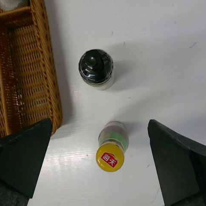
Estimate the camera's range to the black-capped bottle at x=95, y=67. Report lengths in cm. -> about 25.4 cm
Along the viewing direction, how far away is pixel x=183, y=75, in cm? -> about 36.3 cm
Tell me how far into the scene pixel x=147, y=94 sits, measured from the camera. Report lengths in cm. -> about 37.1 cm
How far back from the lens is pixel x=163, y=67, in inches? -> about 14.5 in
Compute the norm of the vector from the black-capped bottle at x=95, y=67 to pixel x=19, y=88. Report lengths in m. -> about 0.229 m
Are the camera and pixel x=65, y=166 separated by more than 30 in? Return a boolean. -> false
